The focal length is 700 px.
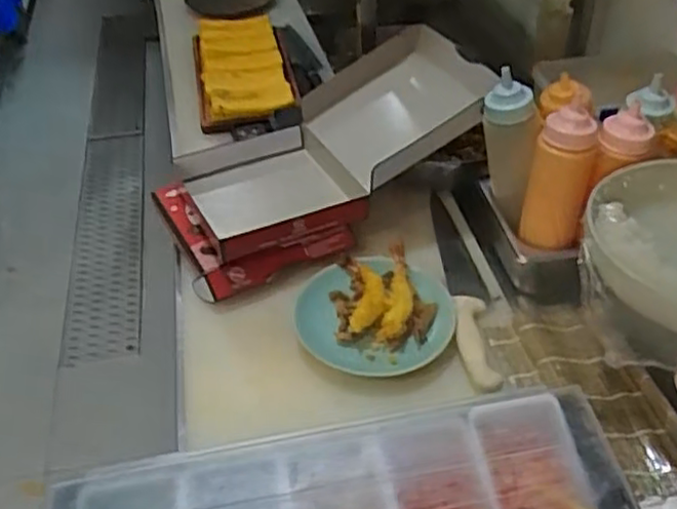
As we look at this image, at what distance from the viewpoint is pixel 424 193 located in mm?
1016

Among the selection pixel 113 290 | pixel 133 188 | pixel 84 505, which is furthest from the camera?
pixel 133 188

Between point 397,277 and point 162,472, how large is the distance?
1.230 feet

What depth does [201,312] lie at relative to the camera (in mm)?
867

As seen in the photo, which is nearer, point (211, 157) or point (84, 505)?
point (84, 505)

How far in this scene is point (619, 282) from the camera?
0.65m

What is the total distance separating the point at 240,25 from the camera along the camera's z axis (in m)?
1.38

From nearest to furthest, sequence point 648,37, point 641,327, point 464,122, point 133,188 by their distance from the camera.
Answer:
1. point 641,327
2. point 464,122
3. point 648,37
4. point 133,188

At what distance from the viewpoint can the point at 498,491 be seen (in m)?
0.59

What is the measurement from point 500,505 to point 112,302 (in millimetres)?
1646

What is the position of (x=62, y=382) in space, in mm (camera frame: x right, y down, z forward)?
(-791, 366, 1999)

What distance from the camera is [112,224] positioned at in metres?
2.29

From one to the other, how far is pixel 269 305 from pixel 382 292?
5.46 inches

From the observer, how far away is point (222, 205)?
97.1 centimetres

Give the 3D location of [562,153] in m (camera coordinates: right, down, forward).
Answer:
(0.256, -0.115, 0.798)

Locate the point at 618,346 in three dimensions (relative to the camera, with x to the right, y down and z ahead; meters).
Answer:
(0.275, 0.090, 0.687)

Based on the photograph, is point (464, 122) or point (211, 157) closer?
point (464, 122)

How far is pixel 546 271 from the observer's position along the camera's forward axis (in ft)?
2.88

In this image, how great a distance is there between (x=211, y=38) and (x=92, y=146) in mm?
1504

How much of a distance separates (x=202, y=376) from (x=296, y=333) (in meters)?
0.12

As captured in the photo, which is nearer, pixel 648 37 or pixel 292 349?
pixel 292 349

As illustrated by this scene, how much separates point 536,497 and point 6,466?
1.80 meters

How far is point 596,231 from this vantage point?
0.70 meters
